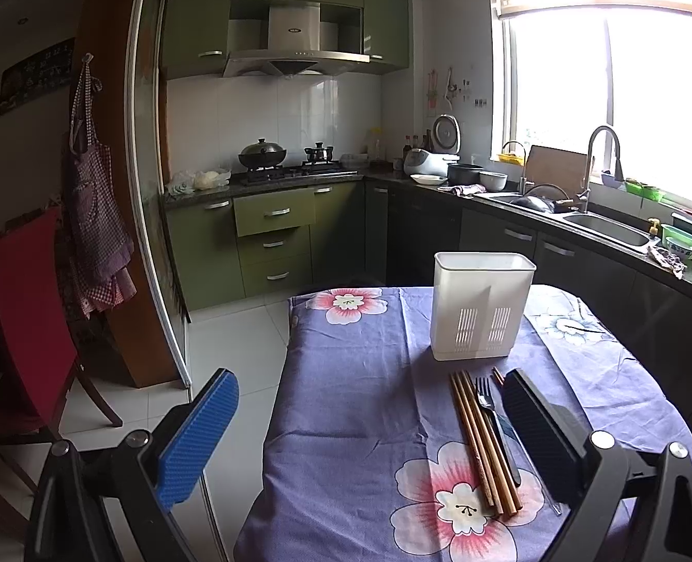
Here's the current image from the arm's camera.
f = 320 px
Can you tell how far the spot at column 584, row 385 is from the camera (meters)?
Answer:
0.37 m
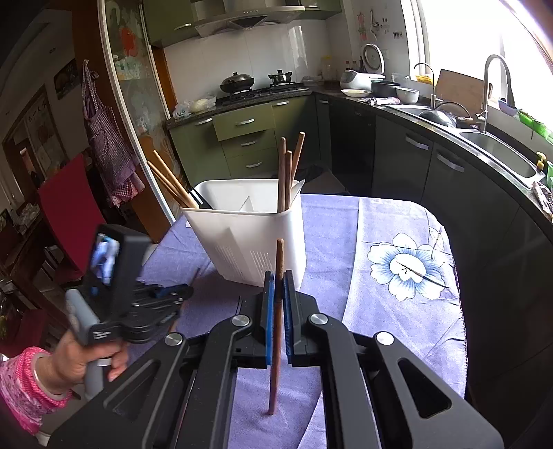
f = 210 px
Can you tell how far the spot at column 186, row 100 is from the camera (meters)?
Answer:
1.80 m
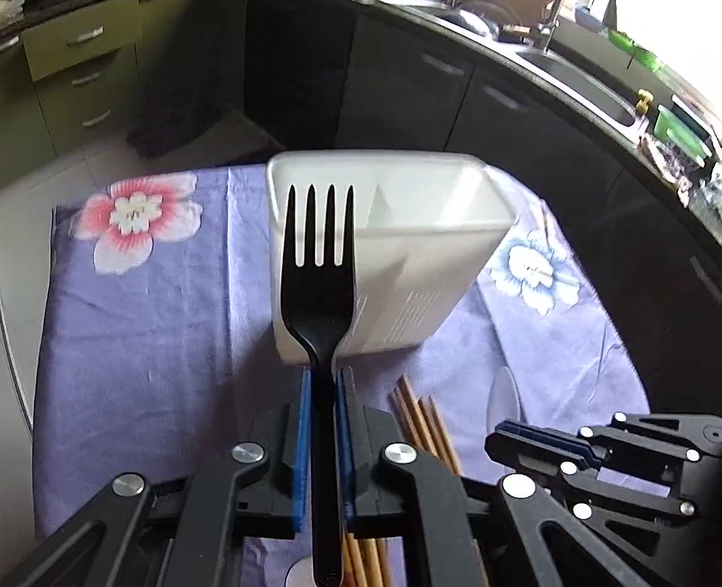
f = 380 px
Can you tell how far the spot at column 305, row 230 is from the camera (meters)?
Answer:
0.15 m
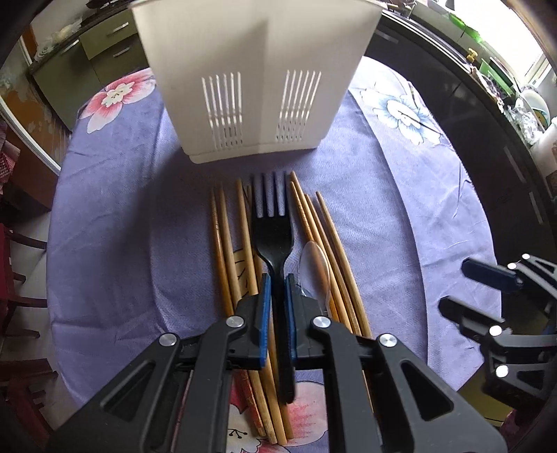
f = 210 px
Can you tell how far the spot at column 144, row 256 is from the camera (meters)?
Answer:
0.15 m
